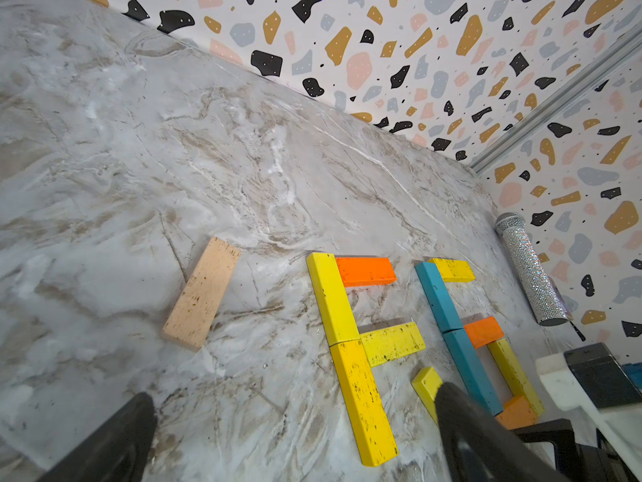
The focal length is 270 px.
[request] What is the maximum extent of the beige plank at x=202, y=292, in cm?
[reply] about 8.7 cm
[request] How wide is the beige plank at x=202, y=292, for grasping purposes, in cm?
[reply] about 3.0 cm
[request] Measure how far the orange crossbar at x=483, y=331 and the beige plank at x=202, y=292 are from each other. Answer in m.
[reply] about 0.373 m
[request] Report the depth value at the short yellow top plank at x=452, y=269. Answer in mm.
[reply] about 403 mm
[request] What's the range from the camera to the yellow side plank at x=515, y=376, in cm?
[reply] about 35.0 cm
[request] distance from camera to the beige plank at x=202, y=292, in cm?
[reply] about 21.0 cm
